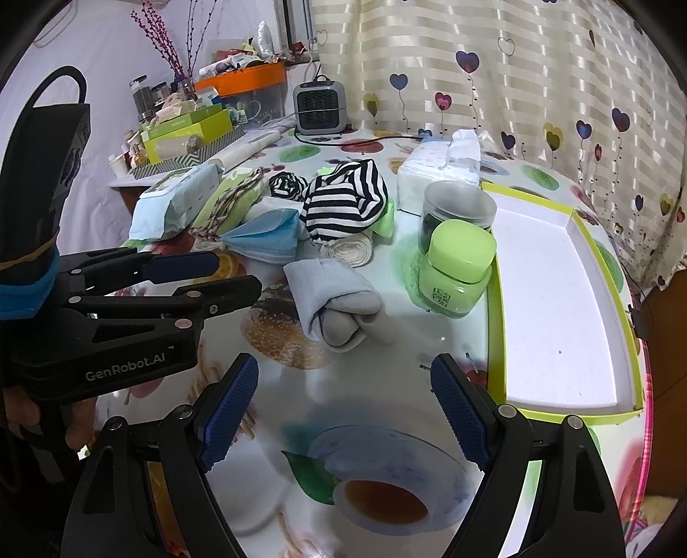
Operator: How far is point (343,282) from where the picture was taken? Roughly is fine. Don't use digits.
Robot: seventeen centimetres
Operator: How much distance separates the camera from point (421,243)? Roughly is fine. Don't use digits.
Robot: twenty-five centimetres
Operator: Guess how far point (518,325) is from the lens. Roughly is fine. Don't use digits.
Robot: nineteen centimetres
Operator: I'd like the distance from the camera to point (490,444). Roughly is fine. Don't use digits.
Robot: six centimetres
